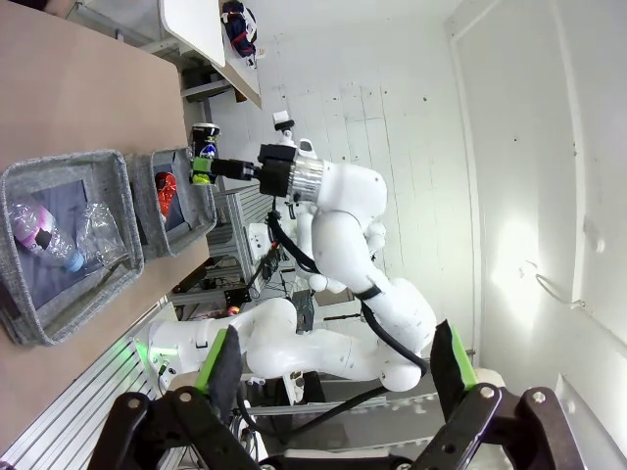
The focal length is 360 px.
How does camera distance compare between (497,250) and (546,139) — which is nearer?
(546,139)

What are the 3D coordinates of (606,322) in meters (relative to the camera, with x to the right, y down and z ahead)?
(1.703, 0.475, 1.540)

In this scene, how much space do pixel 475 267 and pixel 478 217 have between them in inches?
22.38

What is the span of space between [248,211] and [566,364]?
8.053 feet

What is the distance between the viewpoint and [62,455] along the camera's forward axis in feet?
1.507

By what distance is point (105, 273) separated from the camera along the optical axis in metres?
0.543

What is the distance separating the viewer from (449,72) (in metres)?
3.272

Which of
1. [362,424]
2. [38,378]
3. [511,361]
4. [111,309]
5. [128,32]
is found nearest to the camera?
[38,378]

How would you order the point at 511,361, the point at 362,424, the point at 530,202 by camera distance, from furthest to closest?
the point at 362,424 > the point at 511,361 > the point at 530,202

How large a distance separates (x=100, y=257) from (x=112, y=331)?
5.33 inches

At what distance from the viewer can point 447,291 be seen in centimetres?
379.4

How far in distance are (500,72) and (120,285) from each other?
3.048 m

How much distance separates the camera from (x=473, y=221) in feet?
11.742

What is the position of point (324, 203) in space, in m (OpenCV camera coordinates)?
(0.015, -0.067, 0.623)

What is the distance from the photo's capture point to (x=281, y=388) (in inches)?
90.95

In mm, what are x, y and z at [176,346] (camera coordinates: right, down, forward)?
(-363, 272, 850)

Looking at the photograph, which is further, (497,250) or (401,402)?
(401,402)

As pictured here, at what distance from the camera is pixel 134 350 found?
0.802 metres

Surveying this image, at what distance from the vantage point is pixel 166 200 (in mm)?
730

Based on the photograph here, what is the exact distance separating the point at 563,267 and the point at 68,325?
2.587 m

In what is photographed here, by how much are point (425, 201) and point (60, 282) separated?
11.581ft

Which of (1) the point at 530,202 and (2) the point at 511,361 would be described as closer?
(1) the point at 530,202

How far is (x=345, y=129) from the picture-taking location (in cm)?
348.9
